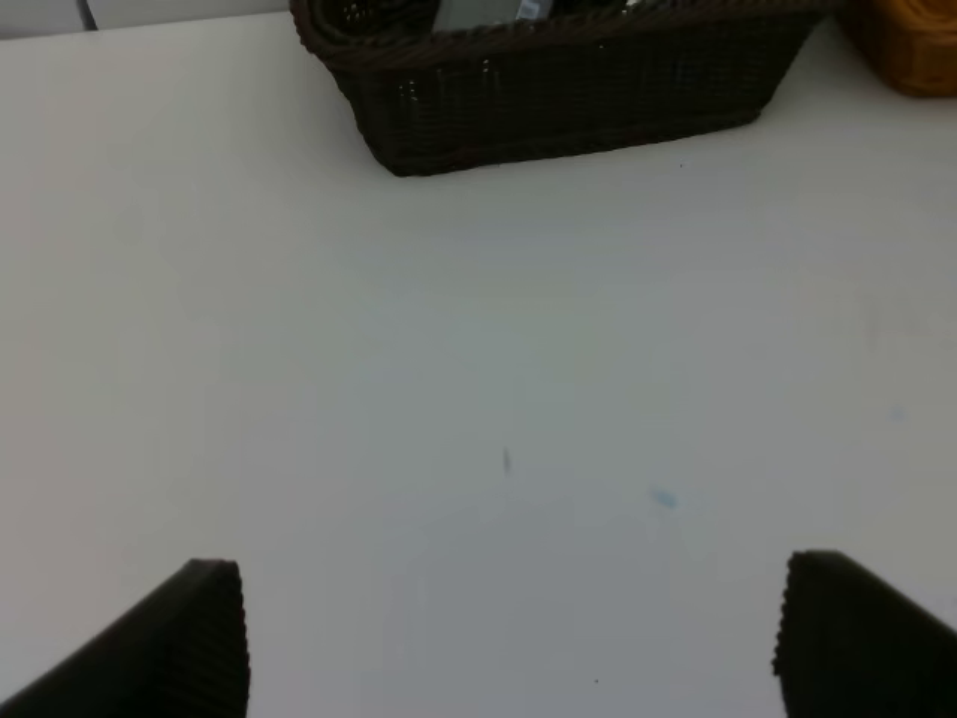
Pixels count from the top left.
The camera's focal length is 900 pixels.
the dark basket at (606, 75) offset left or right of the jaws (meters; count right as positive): 0.066
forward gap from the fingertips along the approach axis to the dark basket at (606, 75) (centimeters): 43.0
